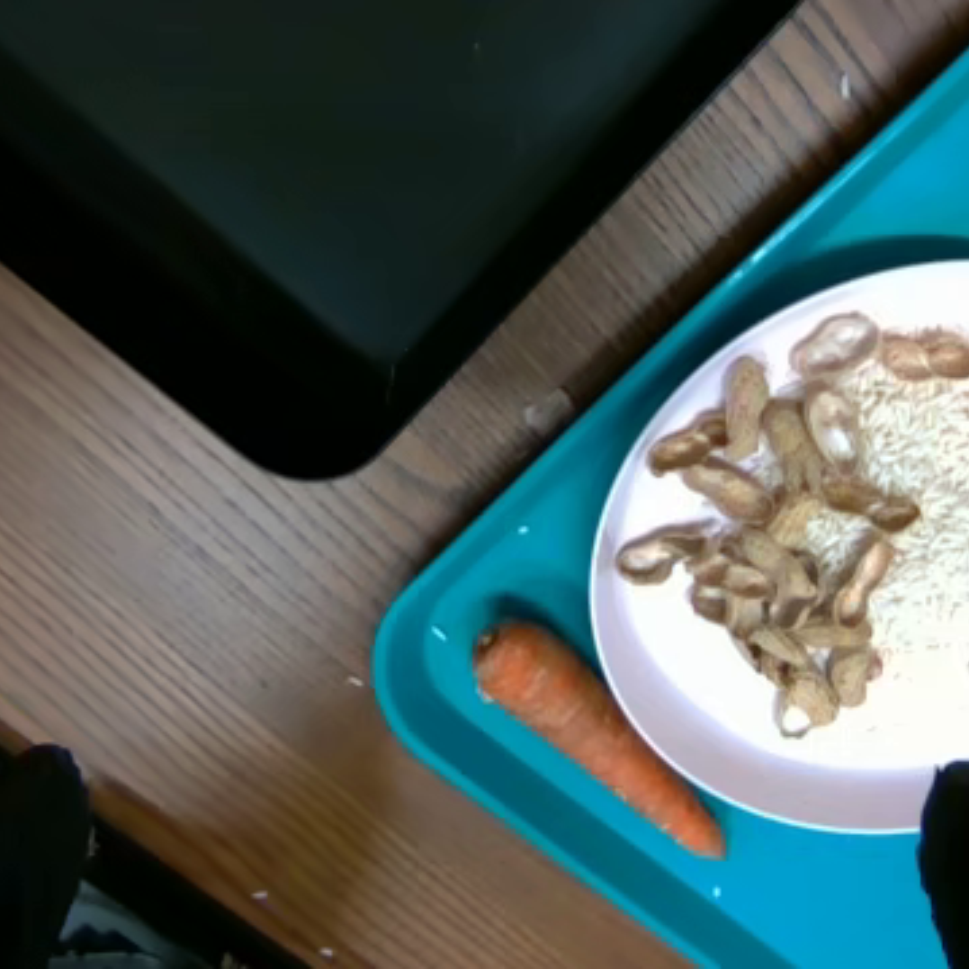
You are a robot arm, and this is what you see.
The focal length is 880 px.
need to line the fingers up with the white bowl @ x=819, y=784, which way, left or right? Right
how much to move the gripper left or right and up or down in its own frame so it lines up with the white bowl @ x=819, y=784 Right by 10.5 centimetres, down by 14.7 centimetres
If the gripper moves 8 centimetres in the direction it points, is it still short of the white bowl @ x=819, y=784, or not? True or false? True
